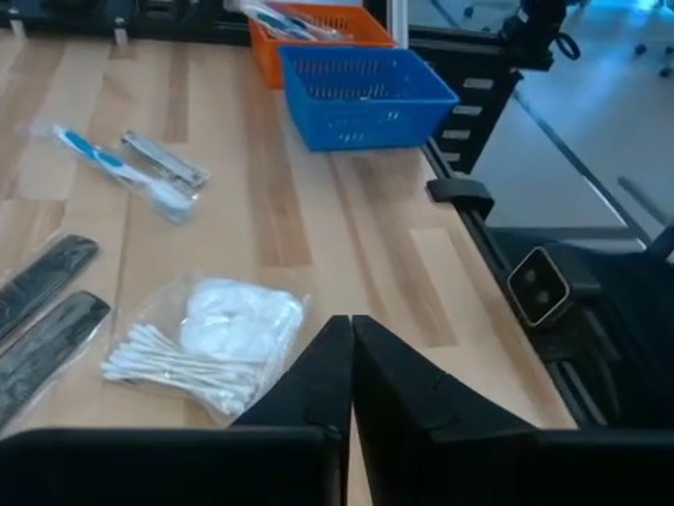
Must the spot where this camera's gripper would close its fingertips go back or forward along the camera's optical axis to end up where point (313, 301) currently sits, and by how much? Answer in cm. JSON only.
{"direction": "forward", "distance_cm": 20.1}

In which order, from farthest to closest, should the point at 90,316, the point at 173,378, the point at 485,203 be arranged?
the point at 485,203 > the point at 90,316 > the point at 173,378

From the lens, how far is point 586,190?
2.156m

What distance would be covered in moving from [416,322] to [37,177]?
30.8 cm

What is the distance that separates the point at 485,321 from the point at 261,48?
0.367 meters

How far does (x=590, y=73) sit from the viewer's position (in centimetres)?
326.3

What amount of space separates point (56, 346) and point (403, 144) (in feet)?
1.143

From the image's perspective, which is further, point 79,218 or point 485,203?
point 485,203

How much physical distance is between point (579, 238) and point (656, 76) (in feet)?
7.872

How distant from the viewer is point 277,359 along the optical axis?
0.256 m

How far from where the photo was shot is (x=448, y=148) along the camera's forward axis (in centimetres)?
74.7

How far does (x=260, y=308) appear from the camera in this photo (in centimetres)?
26.9

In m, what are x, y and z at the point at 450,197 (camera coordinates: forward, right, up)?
(0.413, 0.100, 0.050)

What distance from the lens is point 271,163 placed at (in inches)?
16.15

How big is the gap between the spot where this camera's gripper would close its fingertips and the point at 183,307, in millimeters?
200

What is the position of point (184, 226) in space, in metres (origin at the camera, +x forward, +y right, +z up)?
(0.335, -0.114, 0.019)

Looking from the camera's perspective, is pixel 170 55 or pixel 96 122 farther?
pixel 170 55

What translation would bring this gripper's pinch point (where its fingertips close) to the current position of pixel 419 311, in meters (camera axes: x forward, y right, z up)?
(0.213, 0.053, -0.021)

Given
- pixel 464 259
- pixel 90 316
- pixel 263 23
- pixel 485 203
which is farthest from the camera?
pixel 263 23

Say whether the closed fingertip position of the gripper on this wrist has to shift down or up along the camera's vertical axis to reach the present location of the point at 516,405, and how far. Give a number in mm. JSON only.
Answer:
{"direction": "down", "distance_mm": 74}

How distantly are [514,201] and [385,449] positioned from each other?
2066 mm

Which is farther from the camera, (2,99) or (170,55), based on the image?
(170,55)

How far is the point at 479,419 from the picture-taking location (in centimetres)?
6.0

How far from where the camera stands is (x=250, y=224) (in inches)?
13.82

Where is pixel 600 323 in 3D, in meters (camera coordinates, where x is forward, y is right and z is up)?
(0.291, 0.164, -0.044)

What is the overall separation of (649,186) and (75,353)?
0.726 meters

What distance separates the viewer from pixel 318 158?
1.408ft
